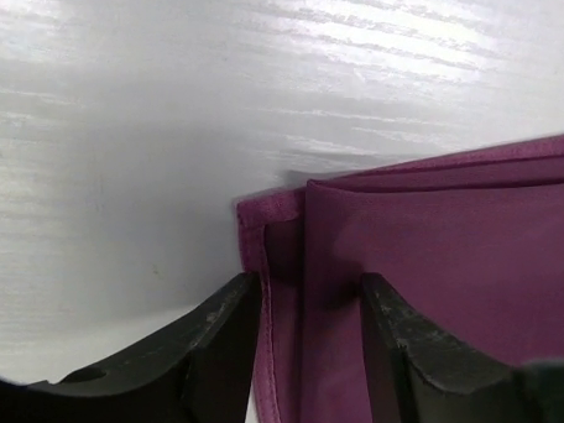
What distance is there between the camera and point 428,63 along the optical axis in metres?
0.139

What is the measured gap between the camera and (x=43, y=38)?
115mm

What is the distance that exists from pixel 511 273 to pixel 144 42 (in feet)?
0.481

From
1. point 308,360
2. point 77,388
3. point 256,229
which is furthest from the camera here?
point 308,360

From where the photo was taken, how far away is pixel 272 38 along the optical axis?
126mm

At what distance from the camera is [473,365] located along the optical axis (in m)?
0.074

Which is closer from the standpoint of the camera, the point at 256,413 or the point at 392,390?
the point at 392,390

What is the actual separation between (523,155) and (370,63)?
6.6cm

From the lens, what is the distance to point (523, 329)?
0.190 m

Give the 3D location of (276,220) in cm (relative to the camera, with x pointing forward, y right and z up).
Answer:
(14.5, -0.1, -0.3)

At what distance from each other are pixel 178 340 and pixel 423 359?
45mm

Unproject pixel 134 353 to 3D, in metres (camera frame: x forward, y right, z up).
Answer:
(0.087, -0.026, -0.025)

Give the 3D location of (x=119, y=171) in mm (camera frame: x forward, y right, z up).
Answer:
(130, -42, 10)

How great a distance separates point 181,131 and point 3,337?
0.251ft

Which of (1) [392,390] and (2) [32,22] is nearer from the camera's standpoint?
(1) [392,390]

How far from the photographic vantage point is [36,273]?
136 millimetres

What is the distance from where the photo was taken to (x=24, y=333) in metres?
0.141

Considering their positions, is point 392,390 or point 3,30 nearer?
point 392,390

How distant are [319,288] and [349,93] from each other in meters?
0.061

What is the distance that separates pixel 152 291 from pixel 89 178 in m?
0.038

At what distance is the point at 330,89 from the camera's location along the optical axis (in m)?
0.135

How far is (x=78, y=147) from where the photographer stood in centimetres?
12.6

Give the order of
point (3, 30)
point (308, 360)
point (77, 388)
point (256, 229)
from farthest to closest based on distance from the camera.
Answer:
point (308, 360) → point (256, 229) → point (3, 30) → point (77, 388)
